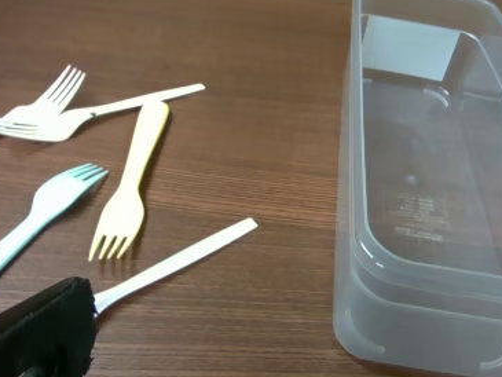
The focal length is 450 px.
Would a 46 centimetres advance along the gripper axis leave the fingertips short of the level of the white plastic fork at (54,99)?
no
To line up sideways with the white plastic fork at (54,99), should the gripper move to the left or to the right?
left
